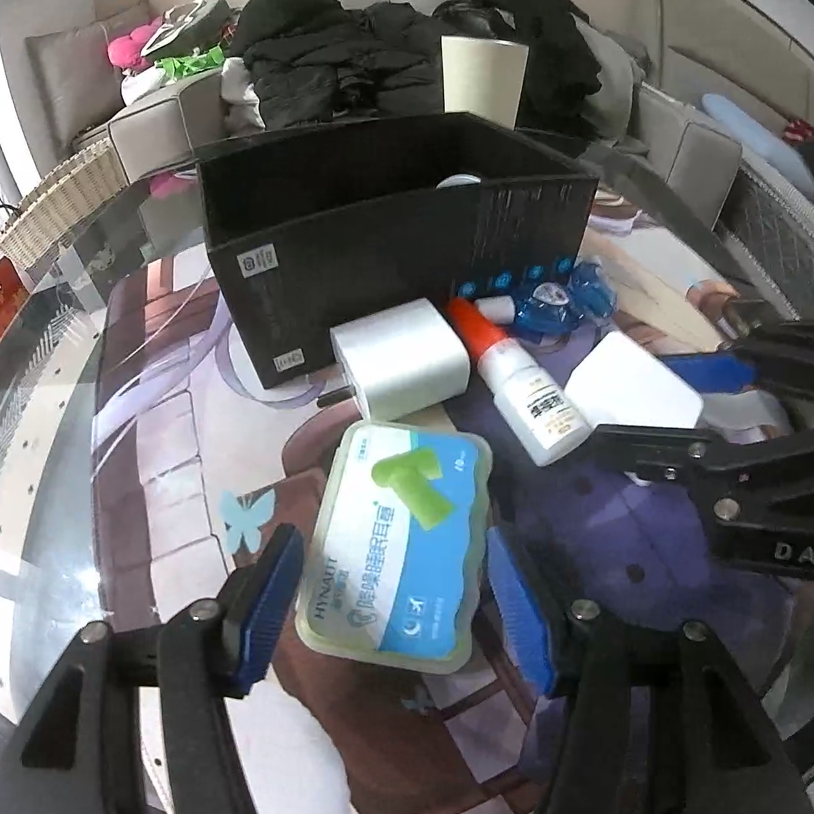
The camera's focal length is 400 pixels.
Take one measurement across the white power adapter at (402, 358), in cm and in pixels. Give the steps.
Physical size ≈ 4.3 cm
Opposite edges: (383, 310), (423, 409)
Size in pixels = √((423 − 383)² + (409 − 310)²) = 107 px
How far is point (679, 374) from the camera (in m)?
0.14
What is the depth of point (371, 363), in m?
0.14
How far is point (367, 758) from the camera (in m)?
0.10
